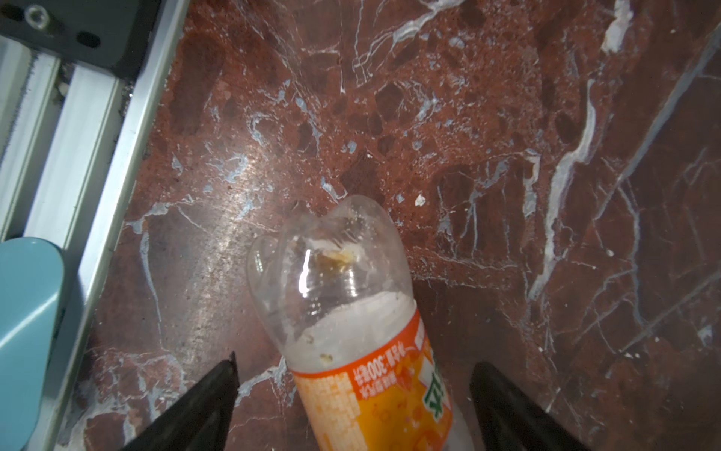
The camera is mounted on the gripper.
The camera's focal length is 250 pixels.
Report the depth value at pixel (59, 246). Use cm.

13.0 centimeters or so.

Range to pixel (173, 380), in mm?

It's 135 millimeters away.

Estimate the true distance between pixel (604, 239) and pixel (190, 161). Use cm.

About 24.0 centimeters, straight-line.

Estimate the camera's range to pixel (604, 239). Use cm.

About 15.1 centimeters from the camera.

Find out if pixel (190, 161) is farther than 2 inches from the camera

Yep

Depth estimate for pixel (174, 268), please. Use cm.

The camera is 13.5 centimeters from pixel (174, 268).

